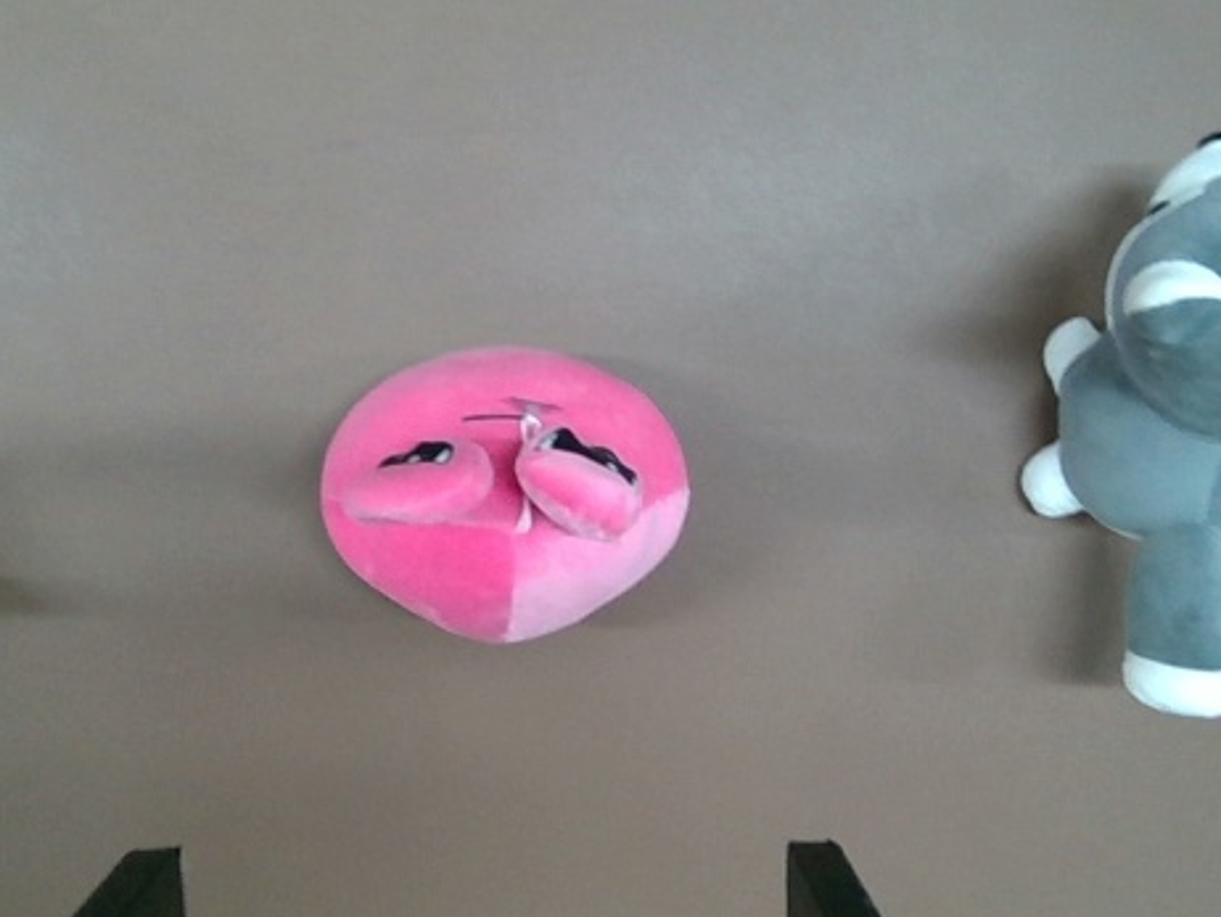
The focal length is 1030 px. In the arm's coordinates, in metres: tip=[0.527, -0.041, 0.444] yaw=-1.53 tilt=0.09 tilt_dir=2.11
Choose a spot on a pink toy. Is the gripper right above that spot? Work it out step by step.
Pink toy: at (503, 484)
Where the gripper would land: (573, 533)
Offset right in the picture ≈ -0.032 m
Offset up in the picture ≈ 0.015 m
Picture right, in the arm's axes = (cos(yaw), sin(yaw)) = (cos(-1.53), sin(-1.53)) = (0.041, -0.999)
Picture up, in the arm's axes = (-sin(yaw), cos(yaw)) = (0.999, 0.041)
Move = offset right · picture right + offset up · picture up = -0.032 · (0.041, -0.999) + 0.015 · (0.999, 0.041) = (0.014, 0.033) m
Goal = tip + move = (0.527, -0.041) + (0.014, 0.033) = (0.541, -0.008) m
Distance to move = √(0.014² + 0.033²) = 0.036 m
Lined up (within 0.02 m)? 0.036 ≥ 0.02, so no
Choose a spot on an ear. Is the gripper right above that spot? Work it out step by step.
Ear: at (426, 484)
Where the gripper would land: (573, 533)
Offset right in the picture ≈ -0.058 m
Offset up in the picture ≈ 0.022 m
Picture right, in the arm's axes = (cos(yaw), sin(yaw)) = (cos(-1.53), sin(-1.53)) = (0.041, -0.999)
Picture up, in the arm's axes = (-sin(yaw), cos(yaw)) = (0.999, 0.041)
Move = offset right · picture right + offset up · picture up = -0.058 · (0.041, -0.999) + 0.022 · (0.999, 0.041) = (0.020, 0.059) m
Goal = tip + move = (0.527, -0.041) + (0.020, 0.059) = (0.547, 0.018) m
Distance to move = √(0.020² + 0.059²) = 0.062 m
Lined up (within 0.02 m)? 0.062 ≥ 0.02, so no
